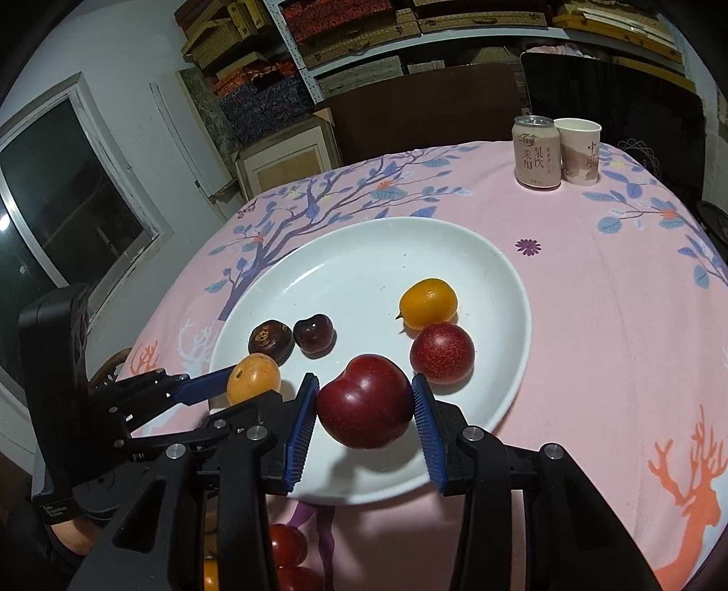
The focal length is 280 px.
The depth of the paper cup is 9in.
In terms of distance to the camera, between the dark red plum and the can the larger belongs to the can.
